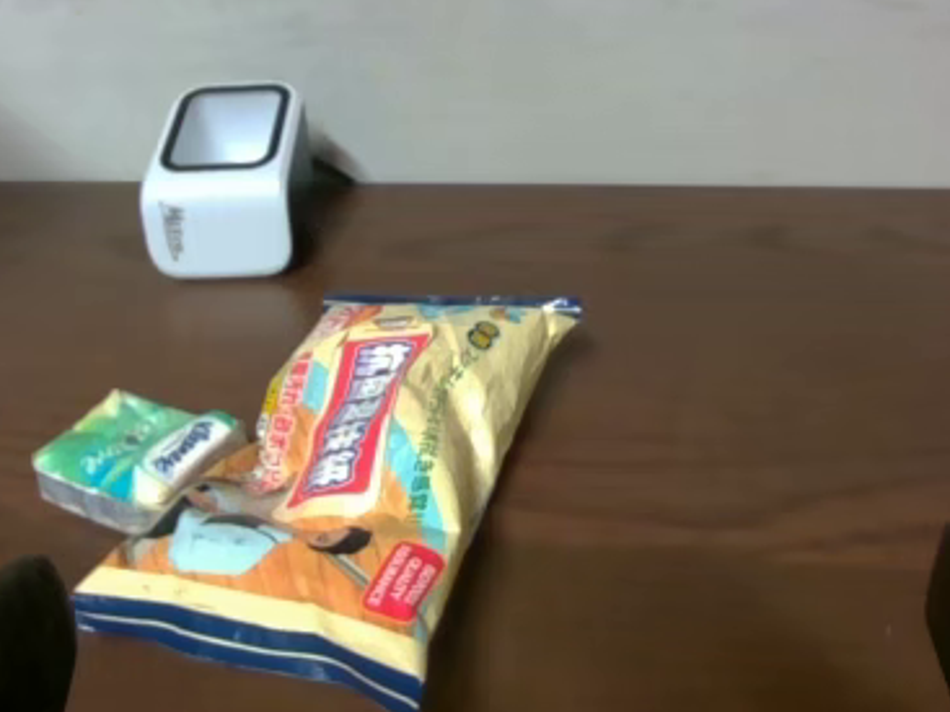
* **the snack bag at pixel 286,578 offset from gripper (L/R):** 2.4 inches left.
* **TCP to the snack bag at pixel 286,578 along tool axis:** 4.9 inches.
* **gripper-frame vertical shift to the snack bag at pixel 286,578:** 4.2 inches down.
